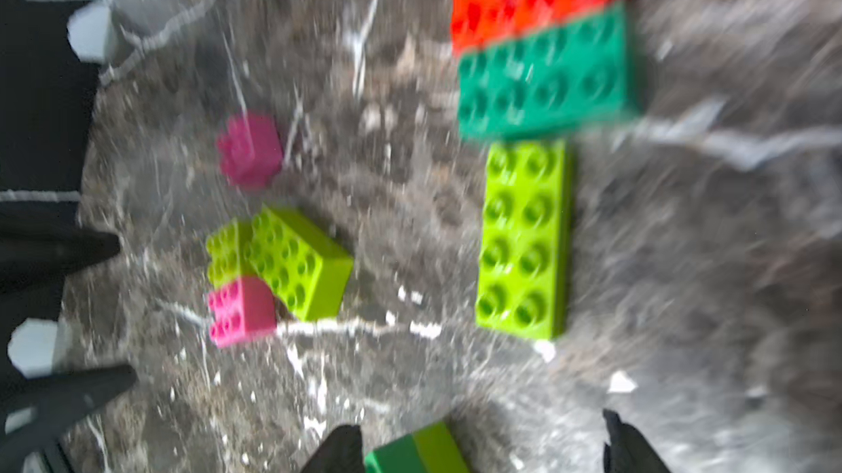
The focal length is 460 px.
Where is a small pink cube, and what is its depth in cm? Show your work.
Pixel: (250, 142)
Edge pixels: (220, 158), (279, 145)
Size in pixels = √((279 - 220)² + (158 - 145)²) = 60 px
Real size ≈ 3.6 cm
Distance from the camera = focal length · real size / size in pixels = 460 · 3.6 / 60 = 27.6 cm
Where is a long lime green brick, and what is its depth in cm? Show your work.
Pixel: (527, 191)
Edge pixels: (483, 237), (567, 242)
Size in pixels = √((567 - 483)² + (242 - 237)²) = 84 px
Real size ≈ 3.2 cm
Distance from the camera = focal length · real size / size in pixels = 460 · 3.2 / 84 = 17.5 cm
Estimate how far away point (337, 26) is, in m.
0.262
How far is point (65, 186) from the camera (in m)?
0.546
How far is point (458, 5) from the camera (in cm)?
18.1
